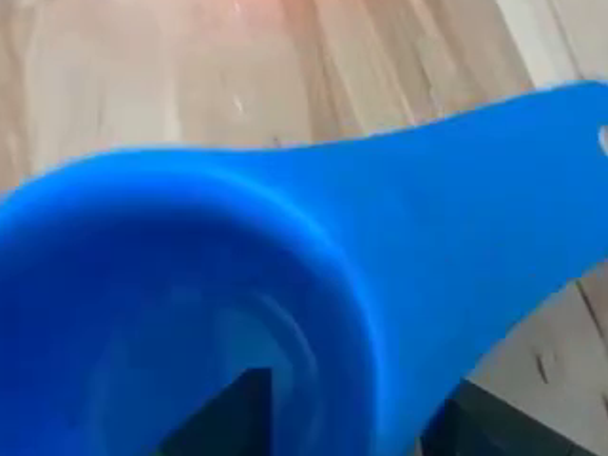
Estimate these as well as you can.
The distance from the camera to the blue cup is 12 cm.
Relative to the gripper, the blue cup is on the left.
